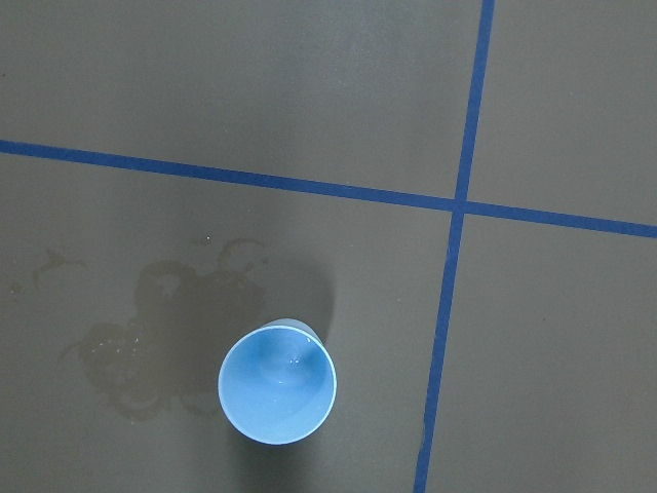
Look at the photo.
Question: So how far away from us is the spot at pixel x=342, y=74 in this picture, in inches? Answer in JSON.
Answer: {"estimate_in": 15.0}

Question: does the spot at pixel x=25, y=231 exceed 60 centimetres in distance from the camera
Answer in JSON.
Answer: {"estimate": false}

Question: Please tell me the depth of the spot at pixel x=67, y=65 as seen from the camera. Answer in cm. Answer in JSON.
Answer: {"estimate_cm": 37.9}

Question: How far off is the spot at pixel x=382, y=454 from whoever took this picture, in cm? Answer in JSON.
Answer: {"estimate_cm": 39.3}

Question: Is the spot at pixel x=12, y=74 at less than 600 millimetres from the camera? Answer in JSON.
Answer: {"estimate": true}

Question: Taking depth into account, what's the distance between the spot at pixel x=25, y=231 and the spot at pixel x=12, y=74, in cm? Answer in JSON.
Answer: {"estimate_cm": 12.7}

